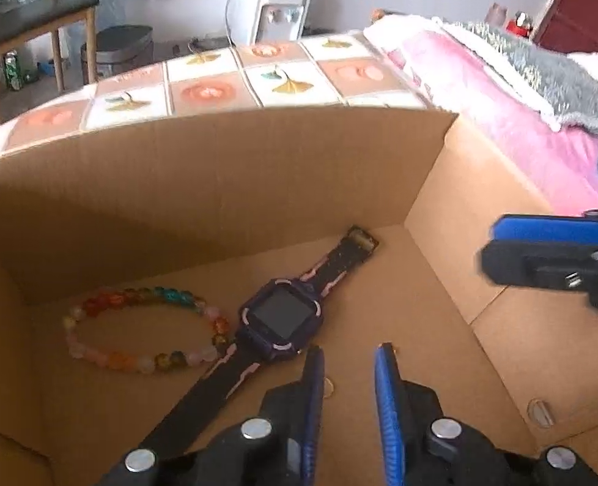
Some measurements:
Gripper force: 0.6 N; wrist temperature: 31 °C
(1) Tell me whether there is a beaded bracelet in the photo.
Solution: Yes, there is.
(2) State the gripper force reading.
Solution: 0.6 N
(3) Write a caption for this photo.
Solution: A robot gripper reaches into a cardboard box holding a dark watch and a colorful beaded bracelet.
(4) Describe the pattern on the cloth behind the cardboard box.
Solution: It has a checked pattern of pale and orange-brown squares with fruit- or leaf-like motifs.
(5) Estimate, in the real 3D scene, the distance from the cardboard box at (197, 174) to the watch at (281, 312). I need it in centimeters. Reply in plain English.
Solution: roughly 9.1 centimeters
